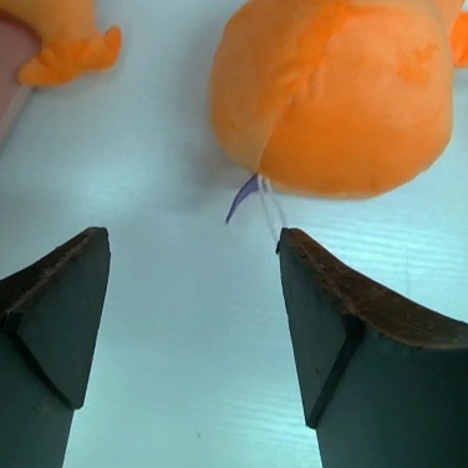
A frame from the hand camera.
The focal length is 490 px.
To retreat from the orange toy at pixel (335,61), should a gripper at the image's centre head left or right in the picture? left
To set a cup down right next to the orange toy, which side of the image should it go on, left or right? right
